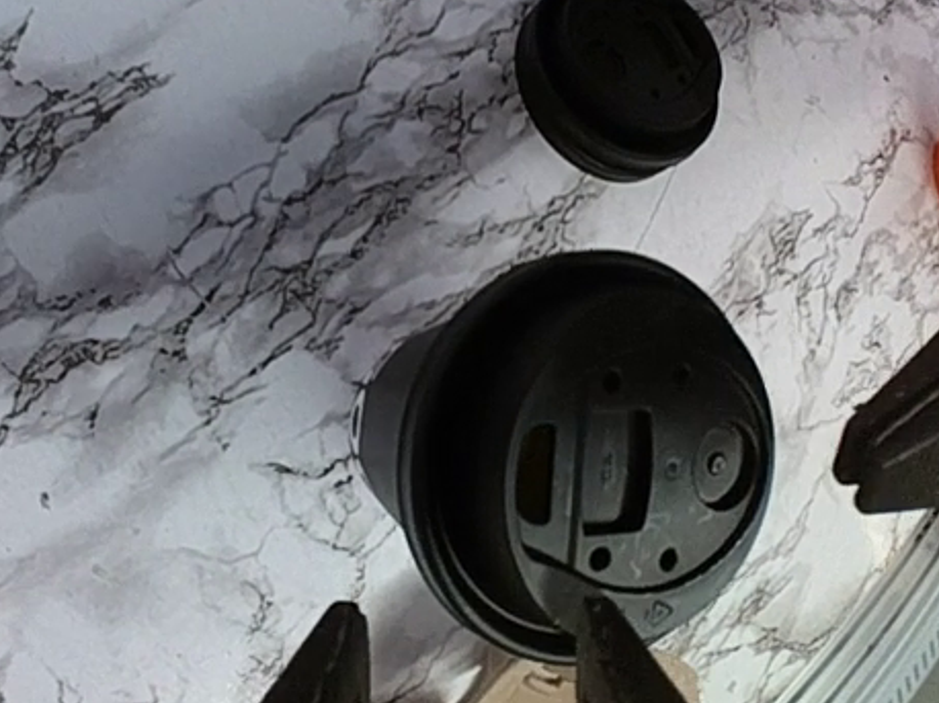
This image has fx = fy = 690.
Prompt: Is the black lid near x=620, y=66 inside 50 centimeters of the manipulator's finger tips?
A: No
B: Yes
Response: B

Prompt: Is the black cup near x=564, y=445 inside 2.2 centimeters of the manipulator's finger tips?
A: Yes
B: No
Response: B

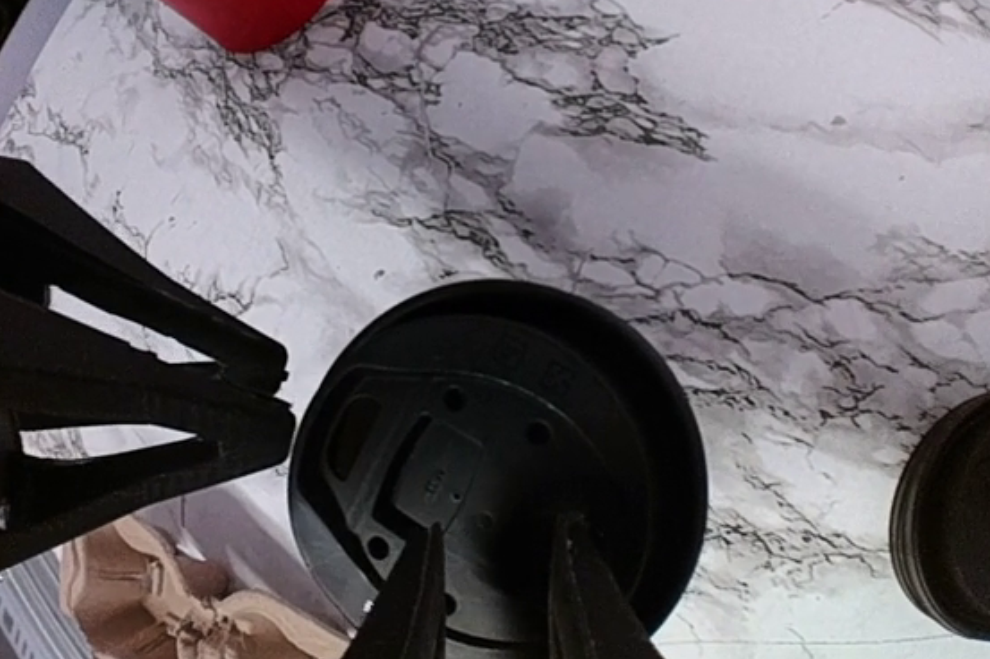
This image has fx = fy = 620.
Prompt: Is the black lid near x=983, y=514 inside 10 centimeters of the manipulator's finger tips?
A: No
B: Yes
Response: A

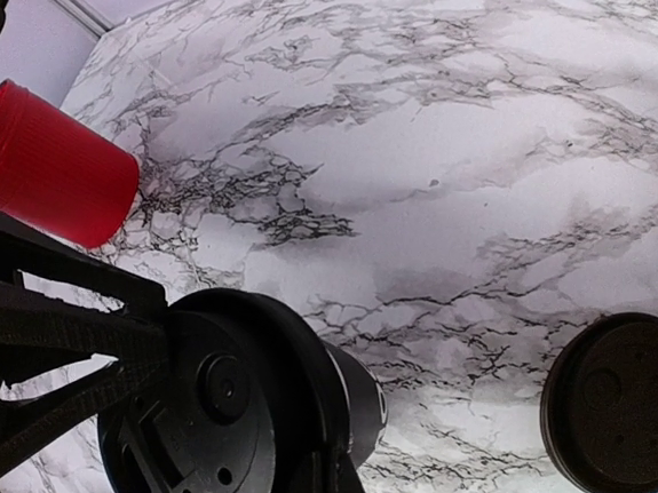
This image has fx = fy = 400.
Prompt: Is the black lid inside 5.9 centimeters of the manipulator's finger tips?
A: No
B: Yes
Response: A

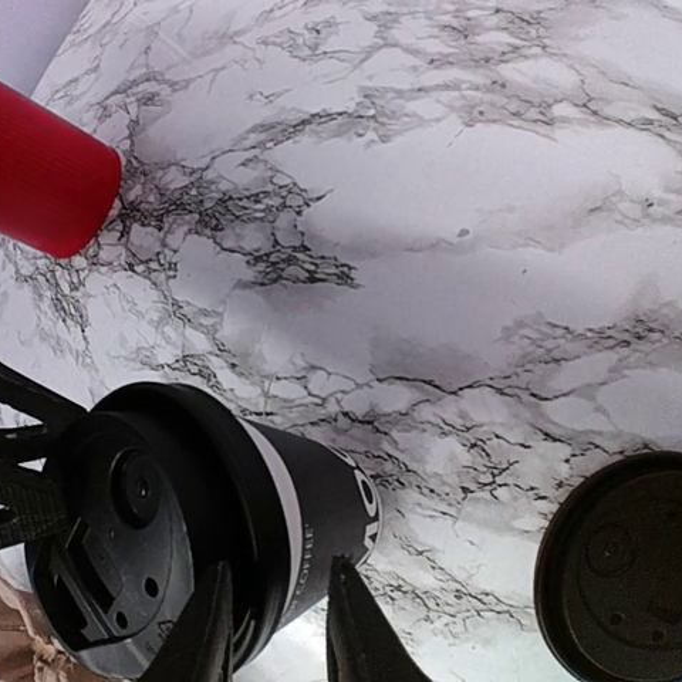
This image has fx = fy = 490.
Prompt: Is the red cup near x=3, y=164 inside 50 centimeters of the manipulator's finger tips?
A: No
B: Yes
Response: B

